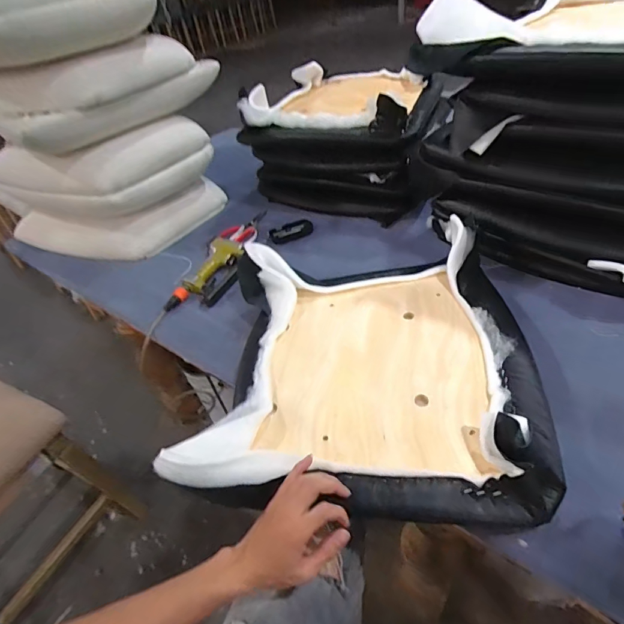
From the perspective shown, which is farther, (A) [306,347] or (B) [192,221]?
(B) [192,221]

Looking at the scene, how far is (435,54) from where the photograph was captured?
0.631m

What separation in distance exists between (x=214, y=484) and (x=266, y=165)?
35.16 inches

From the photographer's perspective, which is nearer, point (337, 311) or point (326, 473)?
point (326, 473)

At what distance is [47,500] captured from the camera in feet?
5.040

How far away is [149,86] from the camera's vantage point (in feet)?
3.304

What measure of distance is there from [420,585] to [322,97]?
4.390 feet

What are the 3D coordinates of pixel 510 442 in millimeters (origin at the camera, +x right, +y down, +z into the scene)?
(222, 145, 446)

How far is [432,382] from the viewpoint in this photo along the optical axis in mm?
574

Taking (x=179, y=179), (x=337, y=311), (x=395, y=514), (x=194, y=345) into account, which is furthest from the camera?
(x=179, y=179)

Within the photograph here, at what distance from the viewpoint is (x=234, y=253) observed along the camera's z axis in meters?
0.941

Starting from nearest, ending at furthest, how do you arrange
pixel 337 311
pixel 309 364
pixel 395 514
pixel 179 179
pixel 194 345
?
pixel 395 514 → pixel 309 364 → pixel 337 311 → pixel 194 345 → pixel 179 179

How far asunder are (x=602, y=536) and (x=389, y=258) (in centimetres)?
61.7

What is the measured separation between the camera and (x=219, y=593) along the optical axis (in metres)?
0.438

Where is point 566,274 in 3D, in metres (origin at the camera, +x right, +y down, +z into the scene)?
(0.465, -0.069, 0.731)

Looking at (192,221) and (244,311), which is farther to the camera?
(192,221)

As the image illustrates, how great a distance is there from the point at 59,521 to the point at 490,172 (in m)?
1.810

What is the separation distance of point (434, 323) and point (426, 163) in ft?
1.108

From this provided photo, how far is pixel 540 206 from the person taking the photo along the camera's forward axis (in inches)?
28.26

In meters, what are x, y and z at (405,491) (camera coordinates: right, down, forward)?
(0.112, 0.216, 0.482)

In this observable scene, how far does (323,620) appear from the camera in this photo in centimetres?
51.3

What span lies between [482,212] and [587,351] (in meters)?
0.319

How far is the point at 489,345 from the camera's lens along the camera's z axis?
586mm
